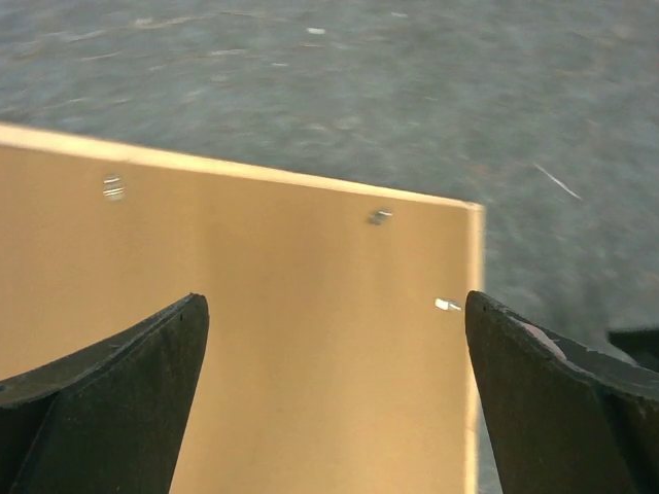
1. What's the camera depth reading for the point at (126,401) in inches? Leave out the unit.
3.7
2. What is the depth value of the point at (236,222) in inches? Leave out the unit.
15.4
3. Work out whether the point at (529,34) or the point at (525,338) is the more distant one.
point at (529,34)
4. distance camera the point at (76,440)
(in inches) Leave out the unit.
3.0
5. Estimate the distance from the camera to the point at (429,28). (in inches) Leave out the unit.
18.7
